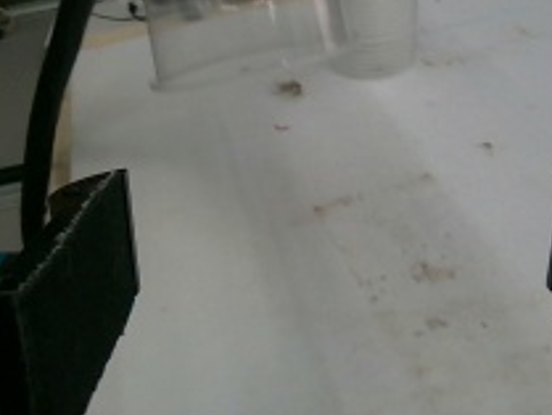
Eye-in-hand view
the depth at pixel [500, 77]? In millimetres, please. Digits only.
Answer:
418
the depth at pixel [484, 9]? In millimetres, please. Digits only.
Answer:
513
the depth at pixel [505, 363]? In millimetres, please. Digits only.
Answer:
242
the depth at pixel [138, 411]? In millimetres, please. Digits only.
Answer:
246
